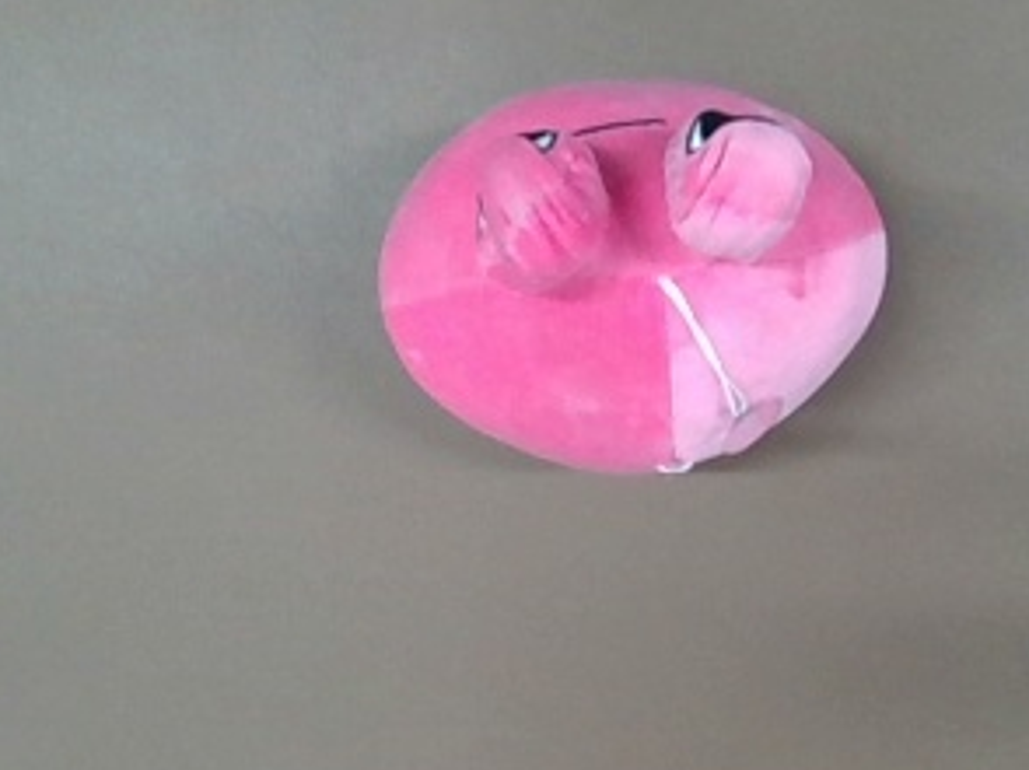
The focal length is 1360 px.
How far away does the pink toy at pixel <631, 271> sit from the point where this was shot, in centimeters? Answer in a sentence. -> From where the picture was taken, the pink toy at pixel <631, 271> is about 44.9 centimeters away.
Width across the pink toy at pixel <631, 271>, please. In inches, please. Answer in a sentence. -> Edge to edge, the pink toy at pixel <631, 271> spans 7.3 inches.
